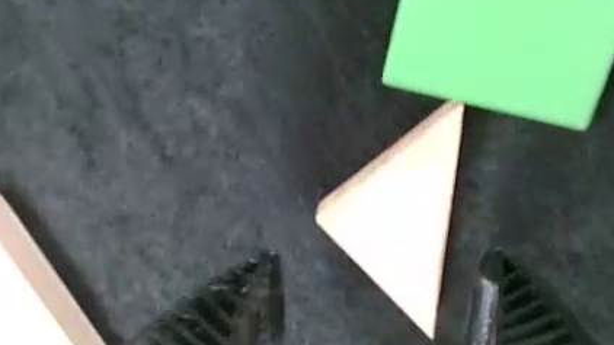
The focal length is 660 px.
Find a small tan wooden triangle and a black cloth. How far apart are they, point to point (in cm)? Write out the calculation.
Small tan wooden triangle: pixel (386, 216), depth ≈ 12.2 cm
Black cloth: pixel (134, 37), depth ≈ 11.8 cm
Gap across the image ≈ 5.6 cm
Depth gap = 12.2 − 11.8 = 0.4 cm
Straight-line distance = √(gap across the image² + depth gap²) = √(5.6² + 0.4²) = 5.6 cm
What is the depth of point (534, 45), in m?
0.105
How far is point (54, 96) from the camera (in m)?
0.125
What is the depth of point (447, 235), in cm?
12.9
